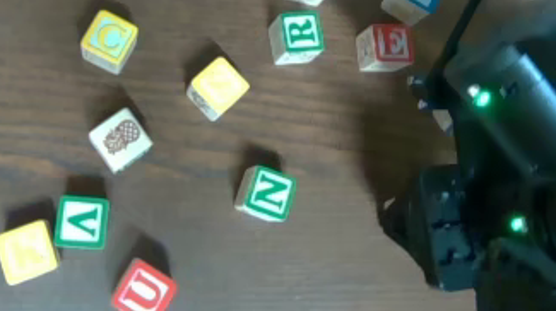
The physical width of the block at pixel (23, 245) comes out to 3 centimeters.
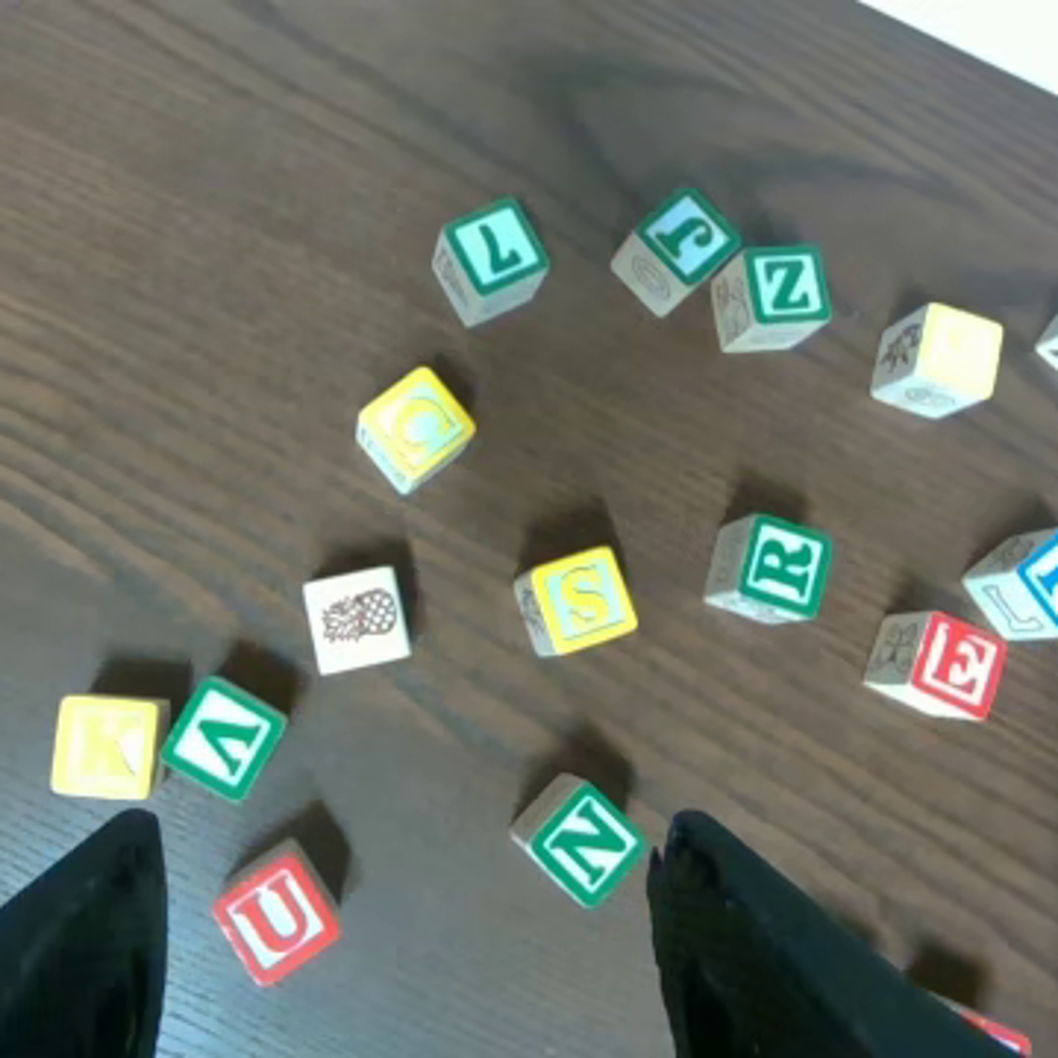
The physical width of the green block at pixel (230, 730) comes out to 3 centimeters.
